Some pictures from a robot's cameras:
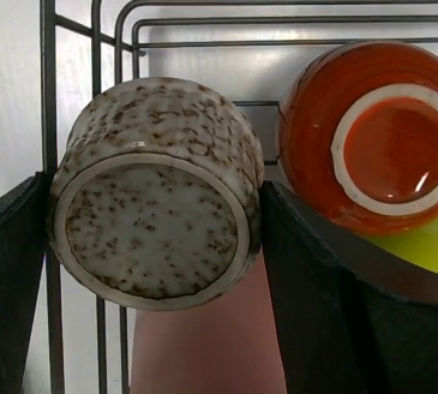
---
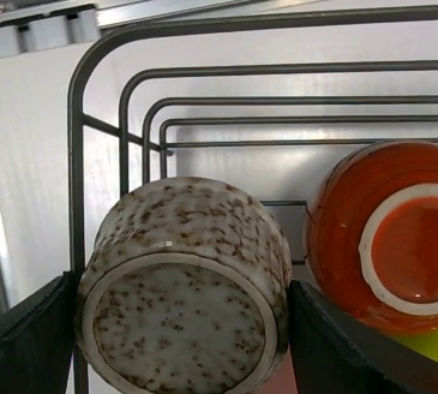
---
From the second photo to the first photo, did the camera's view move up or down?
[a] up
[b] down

b

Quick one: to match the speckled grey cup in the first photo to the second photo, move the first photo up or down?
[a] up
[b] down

b

